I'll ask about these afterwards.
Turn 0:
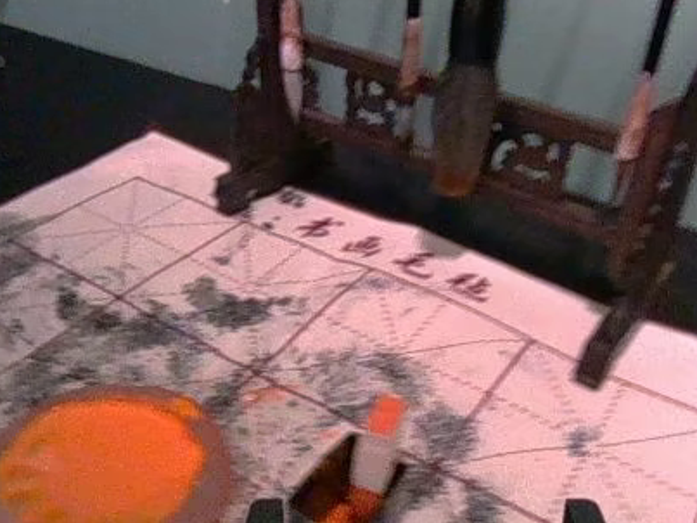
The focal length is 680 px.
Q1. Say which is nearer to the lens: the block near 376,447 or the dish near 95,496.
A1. Looks like the block.

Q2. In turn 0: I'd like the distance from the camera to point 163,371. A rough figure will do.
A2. Depth: 13 inches.

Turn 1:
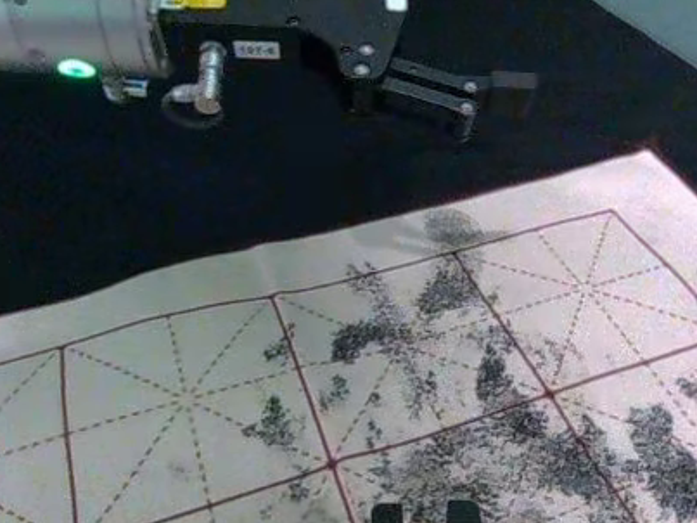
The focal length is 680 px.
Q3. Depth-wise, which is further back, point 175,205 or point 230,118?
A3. It's point 230,118.

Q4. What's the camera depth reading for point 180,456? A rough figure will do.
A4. Approximately 11 inches.

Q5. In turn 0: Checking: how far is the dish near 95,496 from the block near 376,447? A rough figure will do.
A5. My estimate is 5 inches.

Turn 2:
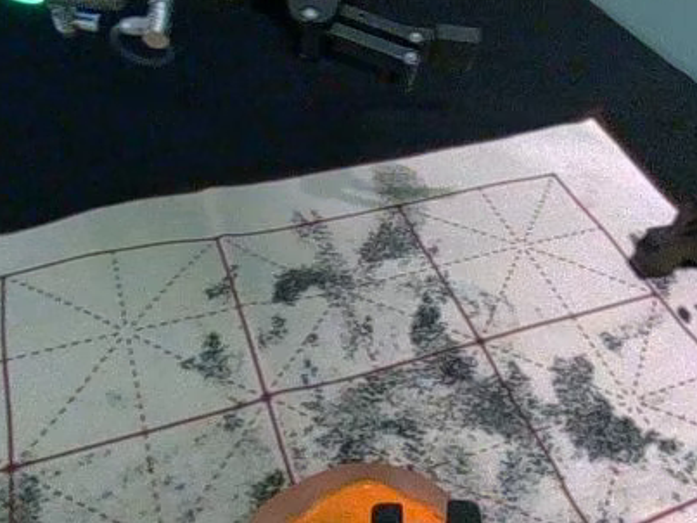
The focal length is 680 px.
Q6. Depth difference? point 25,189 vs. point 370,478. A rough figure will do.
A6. Point 25,189 is farther by 5 inches.

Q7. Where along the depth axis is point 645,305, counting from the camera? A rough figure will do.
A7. It's 13 inches away.

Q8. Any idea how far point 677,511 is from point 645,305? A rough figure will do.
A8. Close to 4 inches.

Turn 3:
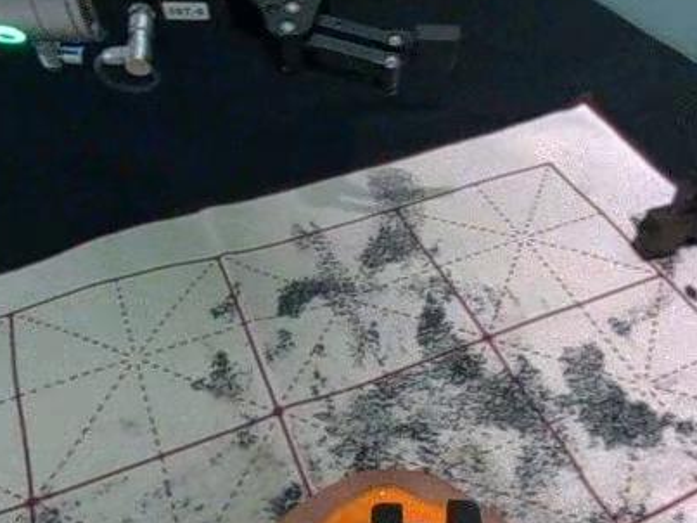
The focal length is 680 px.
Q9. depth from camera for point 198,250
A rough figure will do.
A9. I'd say 14 inches.

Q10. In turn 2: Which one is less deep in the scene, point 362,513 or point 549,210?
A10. Pretty sure it's point 362,513.

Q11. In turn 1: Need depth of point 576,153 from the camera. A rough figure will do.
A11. I'd estimate 16 inches.

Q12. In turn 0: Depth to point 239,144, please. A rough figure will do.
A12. Approximately 17 inches.

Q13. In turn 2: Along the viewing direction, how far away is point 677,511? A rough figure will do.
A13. 10 inches.

